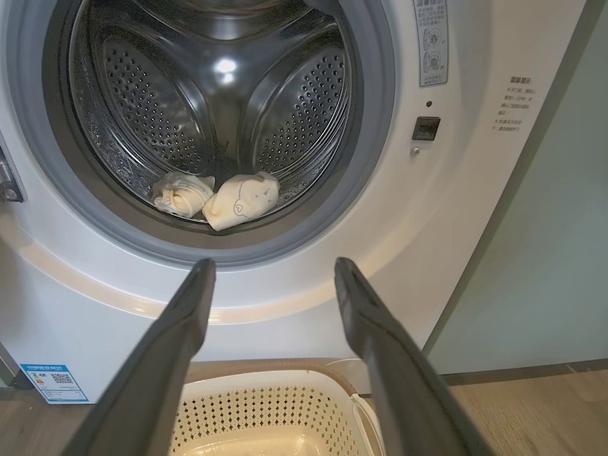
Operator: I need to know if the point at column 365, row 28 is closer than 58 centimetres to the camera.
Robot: yes
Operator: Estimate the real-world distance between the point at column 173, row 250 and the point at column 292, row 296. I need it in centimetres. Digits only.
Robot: 16.0
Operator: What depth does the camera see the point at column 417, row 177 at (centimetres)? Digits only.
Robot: 32.3
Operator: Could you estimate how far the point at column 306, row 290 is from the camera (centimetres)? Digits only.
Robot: 39.8
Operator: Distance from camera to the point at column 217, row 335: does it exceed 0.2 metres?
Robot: yes
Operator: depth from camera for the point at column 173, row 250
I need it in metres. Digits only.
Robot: 0.344
